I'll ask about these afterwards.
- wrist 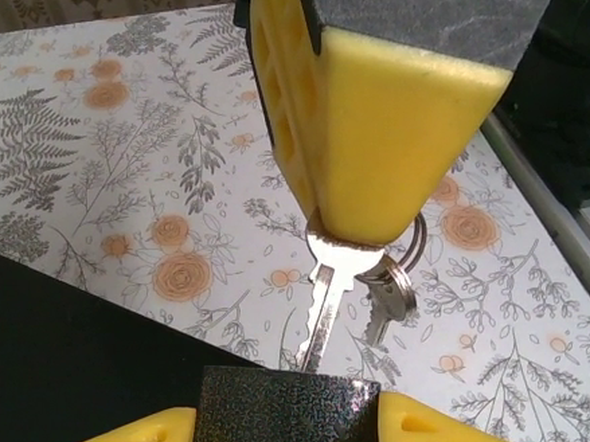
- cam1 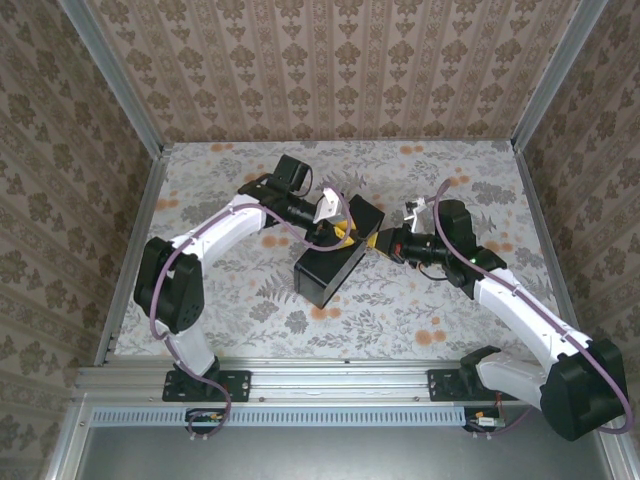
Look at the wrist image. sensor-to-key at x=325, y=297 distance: 99 mm
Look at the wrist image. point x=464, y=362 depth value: 310 mm
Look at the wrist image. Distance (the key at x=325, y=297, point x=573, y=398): 263 mm
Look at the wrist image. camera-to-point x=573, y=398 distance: 297 mm
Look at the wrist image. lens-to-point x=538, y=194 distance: 395 mm
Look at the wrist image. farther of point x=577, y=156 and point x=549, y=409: point x=577, y=156
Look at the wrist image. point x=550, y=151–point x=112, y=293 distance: 340 mm
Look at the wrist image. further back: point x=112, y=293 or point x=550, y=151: point x=550, y=151
